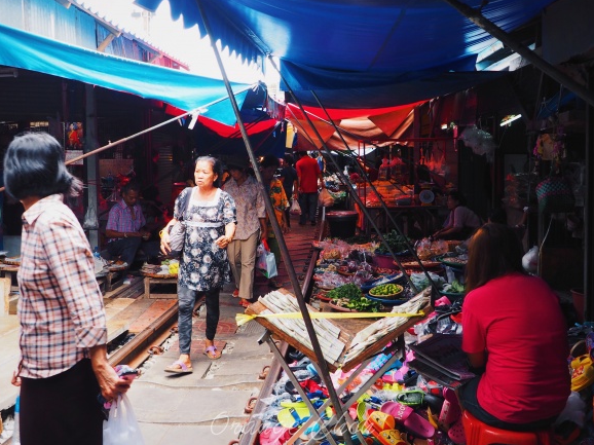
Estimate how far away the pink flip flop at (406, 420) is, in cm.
366.0
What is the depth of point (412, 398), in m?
3.995
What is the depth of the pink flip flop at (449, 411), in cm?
364.6
